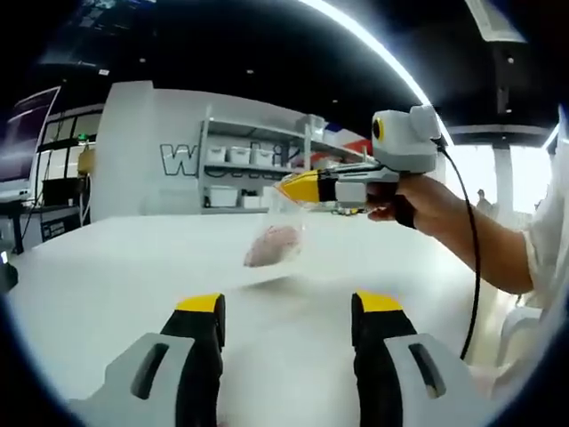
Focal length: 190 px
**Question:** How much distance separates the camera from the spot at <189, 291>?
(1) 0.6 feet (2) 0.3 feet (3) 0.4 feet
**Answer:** (1) 0.6 feet

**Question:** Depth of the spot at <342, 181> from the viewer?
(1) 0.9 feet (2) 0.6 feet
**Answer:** (2) 0.6 feet

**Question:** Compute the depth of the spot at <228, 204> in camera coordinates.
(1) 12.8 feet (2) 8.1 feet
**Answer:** (2) 8.1 feet

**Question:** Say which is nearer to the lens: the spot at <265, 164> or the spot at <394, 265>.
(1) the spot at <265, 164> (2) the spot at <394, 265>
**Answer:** (2) the spot at <394, 265>

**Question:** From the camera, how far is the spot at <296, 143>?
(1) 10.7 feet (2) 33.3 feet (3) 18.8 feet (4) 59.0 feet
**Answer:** (1) 10.7 feet

